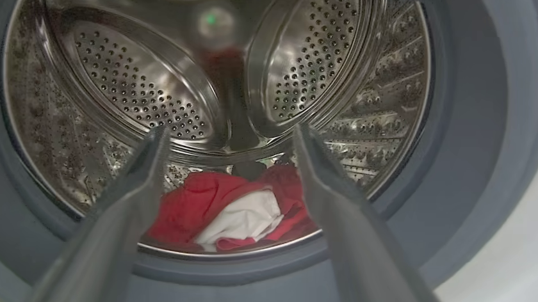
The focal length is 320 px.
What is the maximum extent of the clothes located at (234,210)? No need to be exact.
10 cm
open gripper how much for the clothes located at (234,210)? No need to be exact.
4 cm
